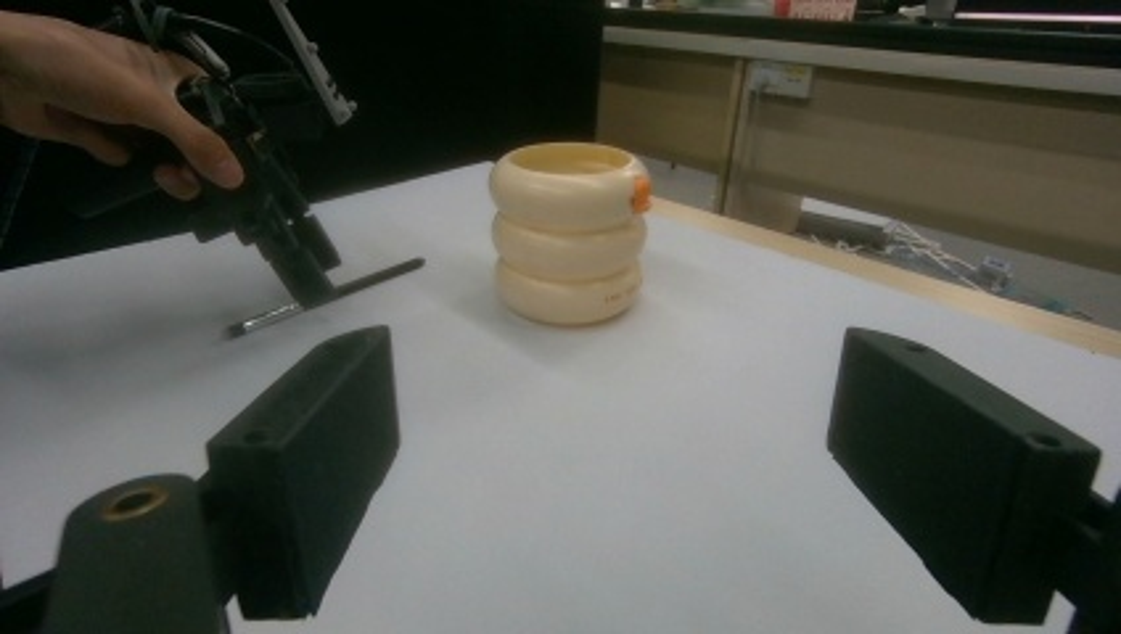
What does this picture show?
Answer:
A hand-held black gripper is over a thin pen-like object on a white table, near a cream ringed cup, with another gripper's dark jaws in the foreground.
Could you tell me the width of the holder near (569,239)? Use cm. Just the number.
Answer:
9.5
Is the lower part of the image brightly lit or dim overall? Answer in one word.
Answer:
Dim
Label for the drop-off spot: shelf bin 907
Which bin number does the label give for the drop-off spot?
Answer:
Bin 907
